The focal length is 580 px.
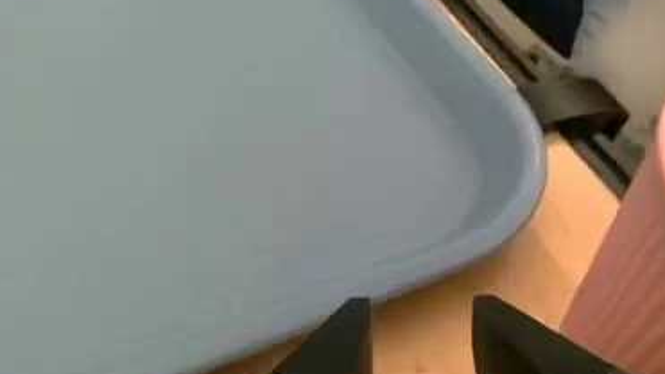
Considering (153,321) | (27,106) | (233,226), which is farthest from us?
(27,106)

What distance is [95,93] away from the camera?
0.253 metres

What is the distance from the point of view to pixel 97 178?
224mm

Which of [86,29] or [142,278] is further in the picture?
[86,29]

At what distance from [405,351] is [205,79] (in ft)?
0.496

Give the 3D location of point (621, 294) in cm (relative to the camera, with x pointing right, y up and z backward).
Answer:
(5.7, -2.1, -11.1)

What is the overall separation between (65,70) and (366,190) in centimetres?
14.3

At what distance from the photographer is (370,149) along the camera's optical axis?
245 mm

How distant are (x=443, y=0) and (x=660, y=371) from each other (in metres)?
0.252

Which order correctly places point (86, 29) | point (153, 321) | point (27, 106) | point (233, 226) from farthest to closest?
point (86, 29), point (27, 106), point (233, 226), point (153, 321)

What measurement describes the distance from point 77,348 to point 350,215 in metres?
0.102

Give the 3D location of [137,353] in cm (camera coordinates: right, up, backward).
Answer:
(-6.0, -5.2, -18.0)

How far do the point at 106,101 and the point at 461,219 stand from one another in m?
0.156

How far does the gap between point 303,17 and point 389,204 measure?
0.126m

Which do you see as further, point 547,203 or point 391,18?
point 391,18

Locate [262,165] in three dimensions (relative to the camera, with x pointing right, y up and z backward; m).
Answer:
(-0.028, 0.008, -0.234)

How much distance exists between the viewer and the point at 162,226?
0.695 feet

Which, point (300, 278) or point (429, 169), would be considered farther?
point (429, 169)

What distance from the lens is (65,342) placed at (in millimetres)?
181

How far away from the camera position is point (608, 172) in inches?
9.70

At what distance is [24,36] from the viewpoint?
0.892 feet

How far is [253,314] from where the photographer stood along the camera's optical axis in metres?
0.191

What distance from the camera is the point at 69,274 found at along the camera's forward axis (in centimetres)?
19.6
